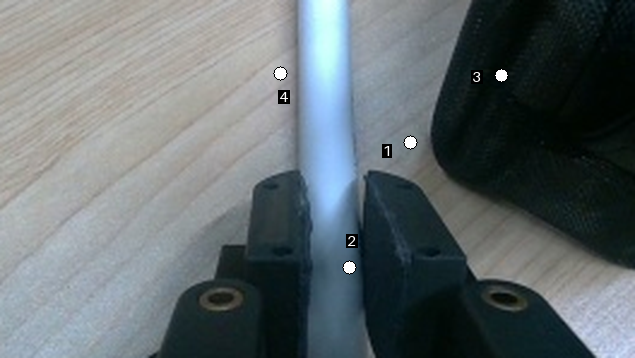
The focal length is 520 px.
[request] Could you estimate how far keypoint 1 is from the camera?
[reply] 5 in
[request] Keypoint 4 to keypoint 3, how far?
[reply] 2 in
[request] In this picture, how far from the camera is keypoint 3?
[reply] 4 in
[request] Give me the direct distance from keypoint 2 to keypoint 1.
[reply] 2 in
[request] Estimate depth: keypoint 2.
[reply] 4 in
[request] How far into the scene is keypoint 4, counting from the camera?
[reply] 5 in
